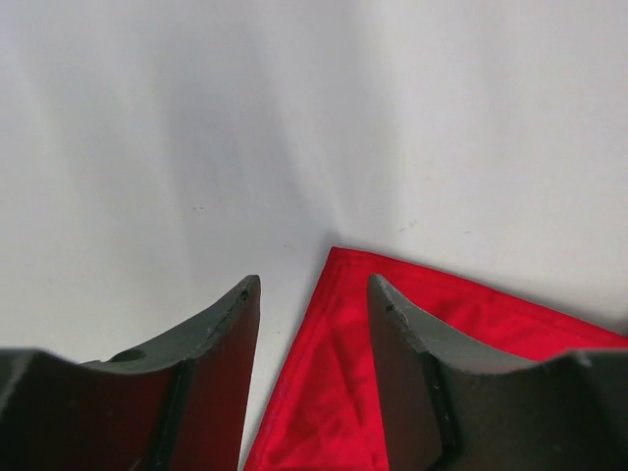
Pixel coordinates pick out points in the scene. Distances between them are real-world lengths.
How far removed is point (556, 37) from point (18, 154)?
9.10 inches

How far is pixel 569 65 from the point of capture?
15.4cm

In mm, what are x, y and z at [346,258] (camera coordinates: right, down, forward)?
(14, 9, 178)

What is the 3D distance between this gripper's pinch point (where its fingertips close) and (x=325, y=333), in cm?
5.0

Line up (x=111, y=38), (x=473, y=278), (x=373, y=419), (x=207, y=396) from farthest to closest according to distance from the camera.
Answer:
(x=373, y=419) → (x=473, y=278) → (x=111, y=38) → (x=207, y=396)

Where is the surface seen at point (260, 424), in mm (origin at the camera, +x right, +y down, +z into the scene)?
(-31, 100, 206)

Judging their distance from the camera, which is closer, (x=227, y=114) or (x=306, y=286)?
(x=227, y=114)

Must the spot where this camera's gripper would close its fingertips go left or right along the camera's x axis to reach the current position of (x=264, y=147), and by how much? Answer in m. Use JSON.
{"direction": "left", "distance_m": 0.021}

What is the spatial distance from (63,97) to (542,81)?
199 mm

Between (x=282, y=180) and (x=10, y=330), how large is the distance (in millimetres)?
157

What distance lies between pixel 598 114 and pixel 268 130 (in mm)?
139

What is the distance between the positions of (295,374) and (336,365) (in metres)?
0.02

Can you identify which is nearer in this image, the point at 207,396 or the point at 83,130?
the point at 207,396

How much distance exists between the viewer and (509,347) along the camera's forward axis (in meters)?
0.19

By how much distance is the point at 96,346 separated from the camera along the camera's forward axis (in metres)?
0.19

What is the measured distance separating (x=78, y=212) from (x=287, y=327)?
0.11 m

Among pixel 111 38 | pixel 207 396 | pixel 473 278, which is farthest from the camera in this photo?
pixel 473 278

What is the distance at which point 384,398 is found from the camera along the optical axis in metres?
0.12

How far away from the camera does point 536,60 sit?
0.15 meters

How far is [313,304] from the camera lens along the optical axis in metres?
0.18

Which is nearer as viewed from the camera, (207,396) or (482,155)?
(207,396)

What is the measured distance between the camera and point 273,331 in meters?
0.19

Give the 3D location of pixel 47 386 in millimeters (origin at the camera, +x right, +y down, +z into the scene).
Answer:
(-26, 14, 37)

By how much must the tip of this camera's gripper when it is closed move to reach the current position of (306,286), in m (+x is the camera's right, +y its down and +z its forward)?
(-0.003, 0.005, 0.032)

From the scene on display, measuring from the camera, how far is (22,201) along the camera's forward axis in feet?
0.56

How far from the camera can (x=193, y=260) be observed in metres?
0.18

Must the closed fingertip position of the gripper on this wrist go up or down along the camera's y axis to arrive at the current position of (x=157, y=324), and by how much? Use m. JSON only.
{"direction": "down", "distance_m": 0.025}
